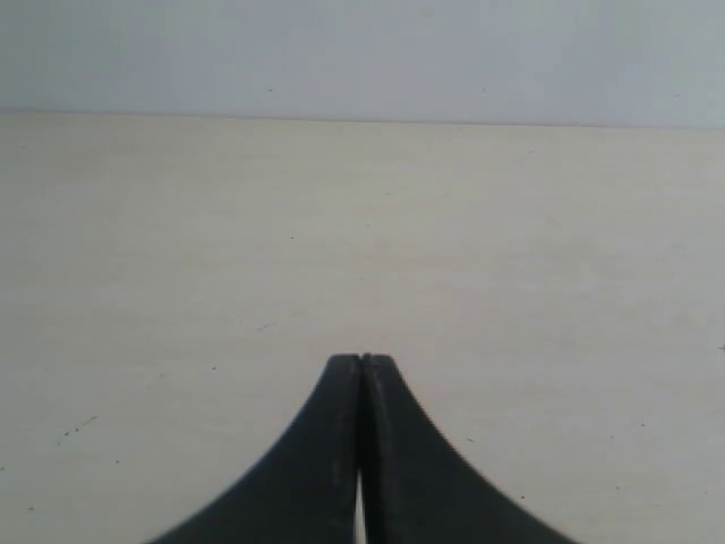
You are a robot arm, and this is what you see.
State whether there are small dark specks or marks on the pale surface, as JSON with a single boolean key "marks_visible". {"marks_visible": true}
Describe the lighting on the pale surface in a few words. Dim, soft and fairly even
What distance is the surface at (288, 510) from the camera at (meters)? 0.064
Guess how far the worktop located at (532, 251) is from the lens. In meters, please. 0.469
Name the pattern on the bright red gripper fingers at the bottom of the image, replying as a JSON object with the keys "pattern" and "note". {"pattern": null, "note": "The gripper fingers are dark, almost black, not bright red, and no pattern is visible on them."}
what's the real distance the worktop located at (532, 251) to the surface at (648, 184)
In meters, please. 0.203
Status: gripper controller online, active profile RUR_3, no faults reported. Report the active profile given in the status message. RUR_3
